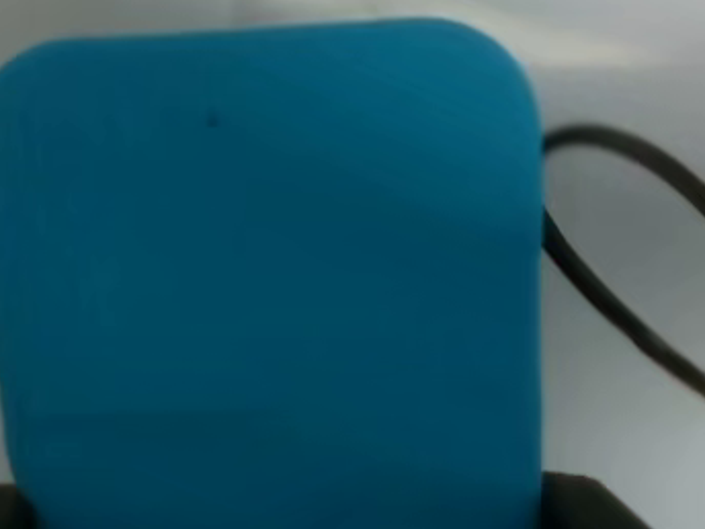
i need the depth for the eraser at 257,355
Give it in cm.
10.9 cm
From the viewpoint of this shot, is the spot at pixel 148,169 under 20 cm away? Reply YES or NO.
YES
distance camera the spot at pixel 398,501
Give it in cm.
11.1 cm
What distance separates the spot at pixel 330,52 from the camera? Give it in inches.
4.2 in
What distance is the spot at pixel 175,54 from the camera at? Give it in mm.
106 mm
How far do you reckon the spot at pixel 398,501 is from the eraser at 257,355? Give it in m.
0.018 m
